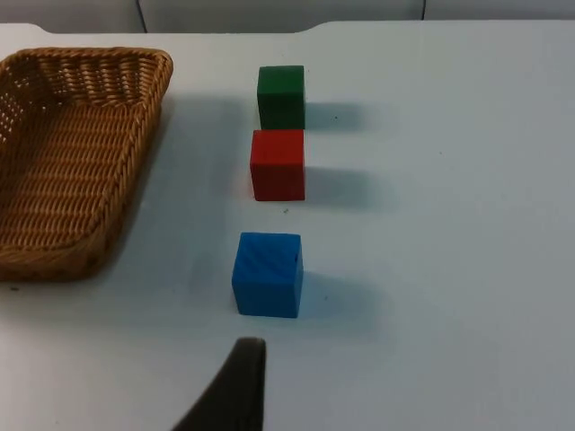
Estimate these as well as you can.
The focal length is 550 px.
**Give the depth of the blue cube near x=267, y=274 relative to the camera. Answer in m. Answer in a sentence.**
The distance between the lens and the blue cube near x=267, y=274 is 0.414 m.

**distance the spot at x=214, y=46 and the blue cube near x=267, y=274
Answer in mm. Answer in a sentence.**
In the real scene, the spot at x=214, y=46 and the blue cube near x=267, y=274 are separated by 435 mm, point to point.

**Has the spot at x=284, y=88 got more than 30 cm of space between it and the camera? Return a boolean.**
true

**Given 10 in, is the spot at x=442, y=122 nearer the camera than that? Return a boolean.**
false

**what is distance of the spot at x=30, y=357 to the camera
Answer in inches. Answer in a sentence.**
From where the picture was taken, the spot at x=30, y=357 is about 17.3 in away.

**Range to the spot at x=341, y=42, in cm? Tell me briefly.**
The depth of the spot at x=341, y=42 is 72.3 cm.

